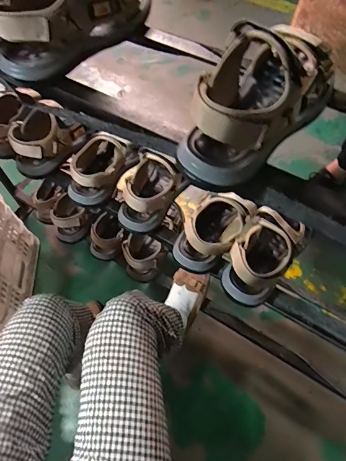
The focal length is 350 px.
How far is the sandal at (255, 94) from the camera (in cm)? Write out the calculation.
Opposite edges: (302, 30), (200, 183)
Physical span ≈ 20.6 cm
Apparent span = sqrt((302 - 200)^2 + (183 - 30)^2) = 184 px
Depth = focal length * physical span / apparent span = 350 * 20.6 / 184 = 39.2 cm
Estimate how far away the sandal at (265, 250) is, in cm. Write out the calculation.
Opposite edges: (288, 218), (232, 299)
Physical span ≈ 17.8 cm
Apparent span = sqrt((288 - 232)^2 + (299 - 218)^2) = 98 px
Depth = focal length * physical span / apparent span = 350 * 17.8 / 98 = 63.6 cm
